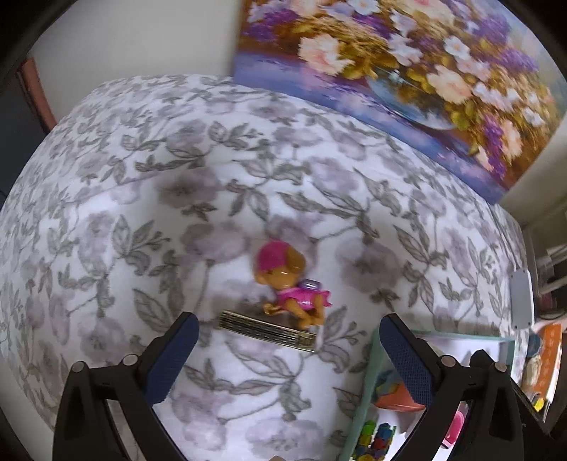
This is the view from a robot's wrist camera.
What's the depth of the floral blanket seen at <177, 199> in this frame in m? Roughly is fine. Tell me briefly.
Maybe 0.21 m.

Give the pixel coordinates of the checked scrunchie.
I don't see any checked scrunchie in this image.

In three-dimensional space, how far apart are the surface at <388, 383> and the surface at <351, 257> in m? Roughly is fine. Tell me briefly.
Looks like 0.13 m.

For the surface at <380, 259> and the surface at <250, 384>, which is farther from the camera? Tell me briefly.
The surface at <380, 259>, by depth.

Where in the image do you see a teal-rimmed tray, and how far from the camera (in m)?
<369, 383>, 0.16 m

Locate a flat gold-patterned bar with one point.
<266, 331>

